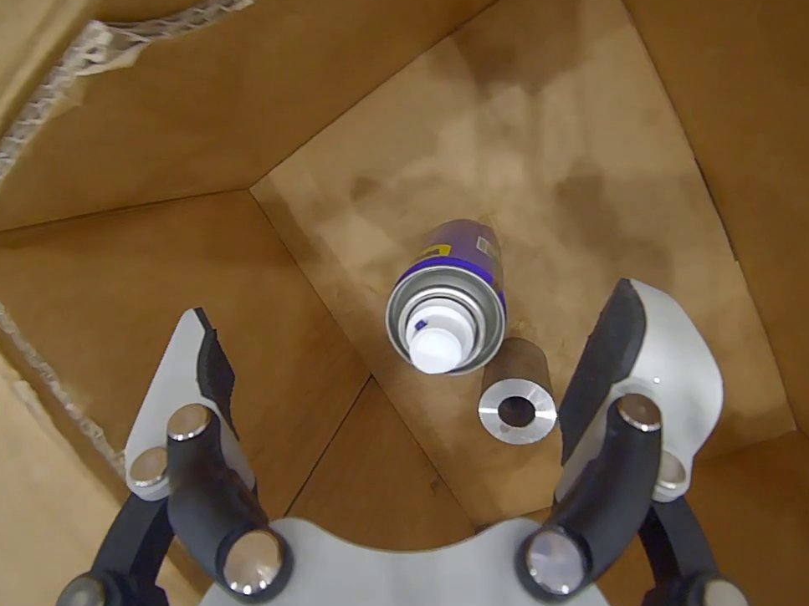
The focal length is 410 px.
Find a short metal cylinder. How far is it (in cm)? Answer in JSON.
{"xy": [515, 407], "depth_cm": 21.1}
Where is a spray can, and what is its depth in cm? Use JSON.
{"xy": [445, 318], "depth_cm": 13.4}
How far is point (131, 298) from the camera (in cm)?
15.6
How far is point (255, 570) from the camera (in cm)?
5.6
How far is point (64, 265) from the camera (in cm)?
13.8
